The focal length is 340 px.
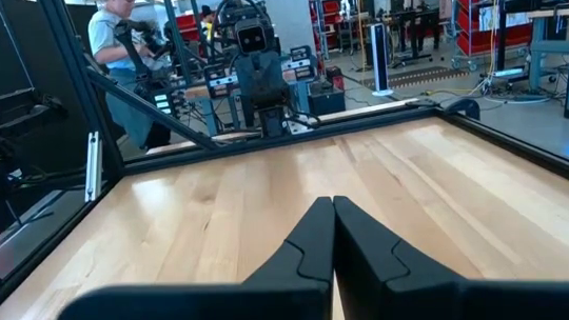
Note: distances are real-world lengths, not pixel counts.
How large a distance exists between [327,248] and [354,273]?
0.014 m

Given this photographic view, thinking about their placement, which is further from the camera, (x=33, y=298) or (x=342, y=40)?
(x=342, y=40)

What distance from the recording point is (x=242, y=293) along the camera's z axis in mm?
36

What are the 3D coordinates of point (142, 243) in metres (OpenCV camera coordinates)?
(-0.194, 0.115, 0.480)

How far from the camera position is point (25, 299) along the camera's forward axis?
41.0 cm

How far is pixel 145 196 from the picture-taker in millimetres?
640

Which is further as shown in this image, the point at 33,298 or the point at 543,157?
the point at 543,157

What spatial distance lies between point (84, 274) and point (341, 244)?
0.451m

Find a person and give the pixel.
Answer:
[104,35]

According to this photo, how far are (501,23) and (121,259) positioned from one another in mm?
4264

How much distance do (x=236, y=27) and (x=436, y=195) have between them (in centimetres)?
40.9

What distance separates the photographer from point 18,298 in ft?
1.365

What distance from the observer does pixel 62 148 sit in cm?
294.6

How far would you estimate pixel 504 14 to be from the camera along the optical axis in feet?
11.348

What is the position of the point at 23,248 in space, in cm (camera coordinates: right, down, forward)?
(-40.1, 13.7, 54.5)

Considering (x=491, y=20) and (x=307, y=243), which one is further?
(x=491, y=20)

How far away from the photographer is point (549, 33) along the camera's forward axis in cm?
323.5

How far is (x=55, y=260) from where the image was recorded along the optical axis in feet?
1.590
